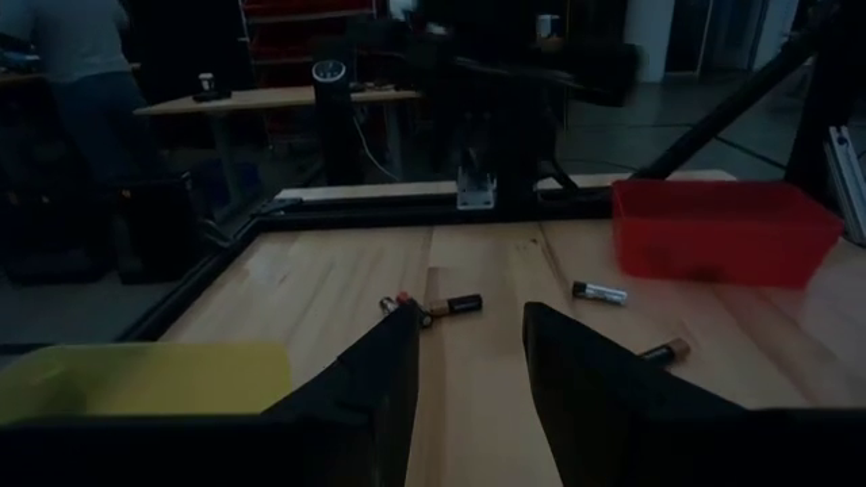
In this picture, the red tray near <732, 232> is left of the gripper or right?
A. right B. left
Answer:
A
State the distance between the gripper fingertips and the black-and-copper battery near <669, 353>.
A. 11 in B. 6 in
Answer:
A
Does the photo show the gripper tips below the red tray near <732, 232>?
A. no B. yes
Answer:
B
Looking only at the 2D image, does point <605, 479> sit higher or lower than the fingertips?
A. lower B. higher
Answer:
A
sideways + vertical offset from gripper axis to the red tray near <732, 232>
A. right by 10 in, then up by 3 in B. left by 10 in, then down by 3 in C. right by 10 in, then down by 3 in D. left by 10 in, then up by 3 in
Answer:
C
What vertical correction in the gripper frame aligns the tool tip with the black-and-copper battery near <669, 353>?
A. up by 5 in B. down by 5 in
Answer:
B
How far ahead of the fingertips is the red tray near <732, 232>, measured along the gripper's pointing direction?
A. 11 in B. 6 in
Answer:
A
